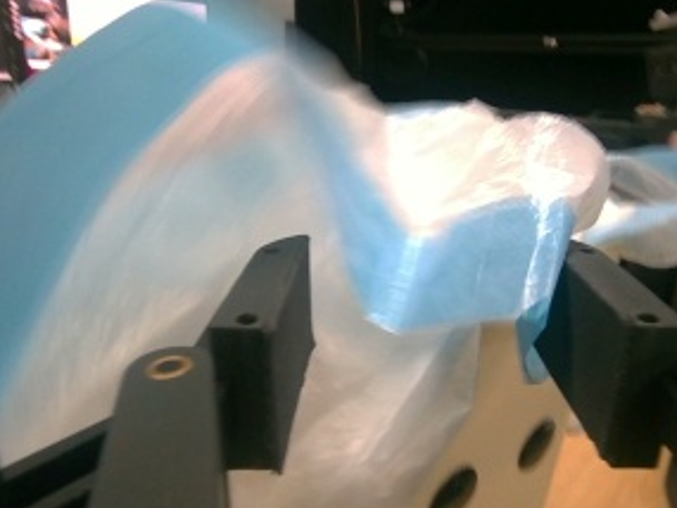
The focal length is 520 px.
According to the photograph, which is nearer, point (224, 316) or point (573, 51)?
point (224, 316)

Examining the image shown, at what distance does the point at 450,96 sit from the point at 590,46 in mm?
419

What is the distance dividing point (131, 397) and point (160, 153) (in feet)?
0.390

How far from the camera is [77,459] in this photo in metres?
0.067

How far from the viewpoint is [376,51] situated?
1.518 m

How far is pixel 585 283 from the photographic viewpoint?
0.281ft

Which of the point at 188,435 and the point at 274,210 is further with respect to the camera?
the point at 274,210

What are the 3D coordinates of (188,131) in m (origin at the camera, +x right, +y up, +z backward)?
(-0.048, 0.040, -0.171)

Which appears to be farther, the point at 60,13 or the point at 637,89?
the point at 60,13

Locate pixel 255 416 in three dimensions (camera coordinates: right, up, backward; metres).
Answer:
(-0.012, -0.025, -0.079)

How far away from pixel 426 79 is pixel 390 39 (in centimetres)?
16.2

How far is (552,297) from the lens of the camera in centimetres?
10.4

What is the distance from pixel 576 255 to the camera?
101mm

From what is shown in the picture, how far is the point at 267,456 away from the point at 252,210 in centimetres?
9.0

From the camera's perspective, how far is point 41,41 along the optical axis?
1.584 m

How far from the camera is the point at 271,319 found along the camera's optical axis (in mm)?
78

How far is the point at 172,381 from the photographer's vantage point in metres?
0.068
